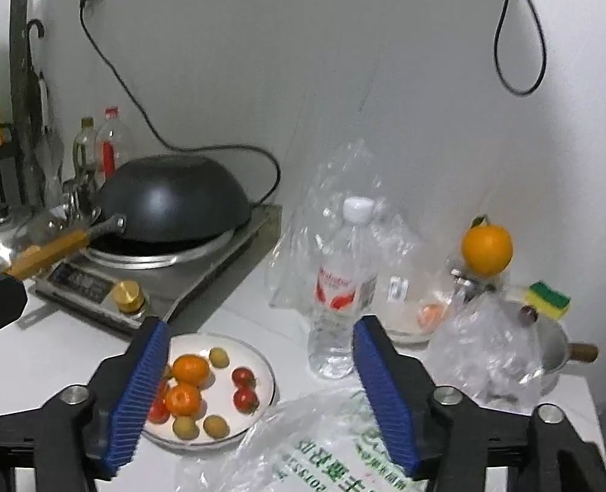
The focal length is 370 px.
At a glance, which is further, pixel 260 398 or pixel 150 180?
pixel 150 180

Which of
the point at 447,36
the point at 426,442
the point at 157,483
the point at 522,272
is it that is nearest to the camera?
the point at 426,442

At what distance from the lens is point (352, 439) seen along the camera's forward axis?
372mm

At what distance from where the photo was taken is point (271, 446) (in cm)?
33.4

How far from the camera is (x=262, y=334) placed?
1.741 ft

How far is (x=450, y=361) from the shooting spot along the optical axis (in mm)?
366

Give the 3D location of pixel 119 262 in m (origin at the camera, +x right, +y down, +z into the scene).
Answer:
(-0.272, 0.027, 0.508)

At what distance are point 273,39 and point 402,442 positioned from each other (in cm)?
74.5

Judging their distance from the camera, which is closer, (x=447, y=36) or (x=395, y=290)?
(x=395, y=290)

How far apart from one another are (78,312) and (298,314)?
14.09 inches

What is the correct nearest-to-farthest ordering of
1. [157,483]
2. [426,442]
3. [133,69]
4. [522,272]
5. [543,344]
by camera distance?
[426,442]
[157,483]
[543,344]
[522,272]
[133,69]

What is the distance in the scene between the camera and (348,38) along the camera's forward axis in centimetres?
61.8

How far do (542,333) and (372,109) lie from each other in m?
0.490

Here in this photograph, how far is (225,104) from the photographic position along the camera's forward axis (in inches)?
29.37

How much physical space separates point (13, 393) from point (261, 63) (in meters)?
0.723

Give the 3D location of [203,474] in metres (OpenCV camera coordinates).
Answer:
(-0.088, 0.221, 0.299)

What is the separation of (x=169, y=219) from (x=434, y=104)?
19.95 inches

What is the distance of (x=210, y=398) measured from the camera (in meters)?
0.400

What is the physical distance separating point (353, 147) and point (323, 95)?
0.636 feet

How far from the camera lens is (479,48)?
0.547 m

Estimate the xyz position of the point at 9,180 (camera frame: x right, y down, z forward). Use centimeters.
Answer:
(-97.5, -20.9, 95.0)

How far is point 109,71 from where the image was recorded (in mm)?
799
